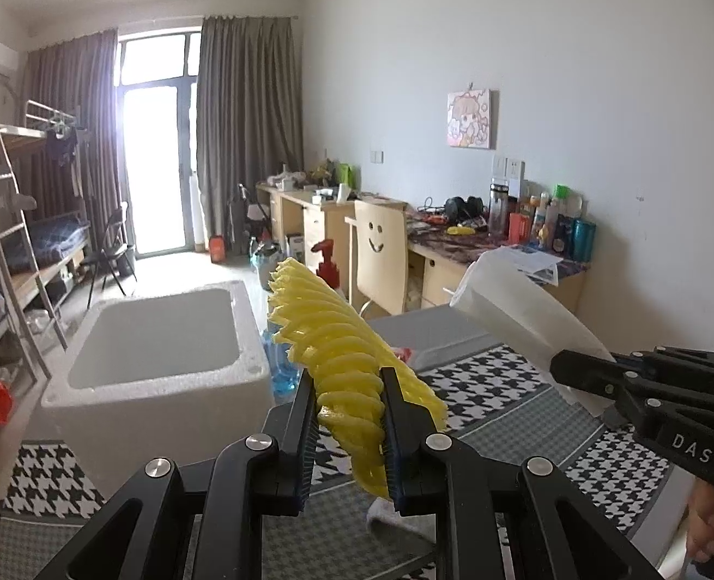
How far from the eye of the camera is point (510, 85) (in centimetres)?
118.5

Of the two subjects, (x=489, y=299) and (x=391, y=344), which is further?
(x=391, y=344)

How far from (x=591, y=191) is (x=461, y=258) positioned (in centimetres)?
63.4

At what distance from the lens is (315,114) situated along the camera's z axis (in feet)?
10.181

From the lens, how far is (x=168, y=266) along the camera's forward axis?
10.109ft

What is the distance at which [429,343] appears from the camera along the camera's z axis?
1.776ft

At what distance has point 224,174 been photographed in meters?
3.279

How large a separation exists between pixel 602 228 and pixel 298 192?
218.2cm

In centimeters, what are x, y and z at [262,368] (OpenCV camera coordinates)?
(-6.0, 5.1, 20.7)

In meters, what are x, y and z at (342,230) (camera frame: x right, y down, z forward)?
(-0.082, -0.341, 1.901)

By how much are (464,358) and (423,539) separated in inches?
12.75

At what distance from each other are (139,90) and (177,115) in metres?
0.589

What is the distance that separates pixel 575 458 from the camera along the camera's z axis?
0.971 feet

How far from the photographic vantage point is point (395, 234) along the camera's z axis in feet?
3.861

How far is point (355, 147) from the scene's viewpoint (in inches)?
99.29

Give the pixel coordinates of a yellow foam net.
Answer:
[339,346]

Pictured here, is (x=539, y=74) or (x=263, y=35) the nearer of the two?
(x=539, y=74)

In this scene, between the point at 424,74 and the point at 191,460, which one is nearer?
the point at 191,460
